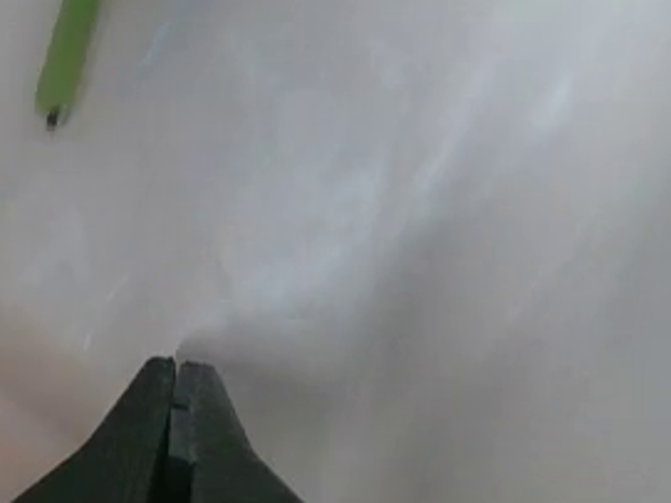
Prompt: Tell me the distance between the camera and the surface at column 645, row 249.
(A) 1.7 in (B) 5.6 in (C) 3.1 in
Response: (B) 5.6 in

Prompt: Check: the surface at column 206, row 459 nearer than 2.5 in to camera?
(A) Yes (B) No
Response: (B) No

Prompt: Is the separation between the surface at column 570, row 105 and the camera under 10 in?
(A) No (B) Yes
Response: (B) Yes

